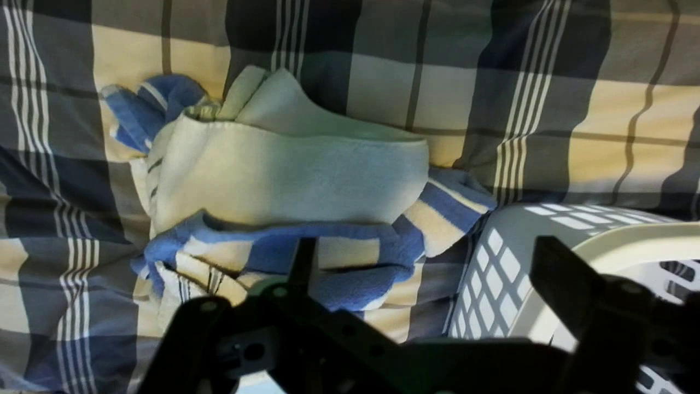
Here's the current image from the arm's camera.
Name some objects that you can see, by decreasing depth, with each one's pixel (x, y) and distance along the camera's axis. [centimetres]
1. white plastic laundry basket: [497, 299]; 45.7 cm
2. blue striped towel: [358, 265]; 42.0 cm
3. white towel: [285, 158]; 39.9 cm

